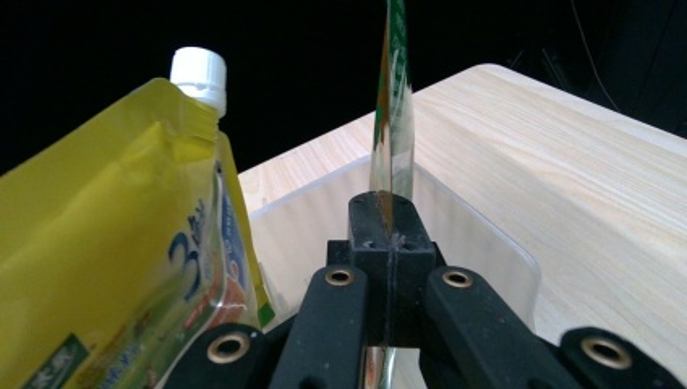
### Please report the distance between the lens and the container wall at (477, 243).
7.6 inches

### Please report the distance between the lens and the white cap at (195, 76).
5.1 inches

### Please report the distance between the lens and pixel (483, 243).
7.3 inches

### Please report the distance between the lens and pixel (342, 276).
2.9 inches

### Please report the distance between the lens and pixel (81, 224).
3.0 inches

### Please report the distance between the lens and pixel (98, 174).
3.3 inches

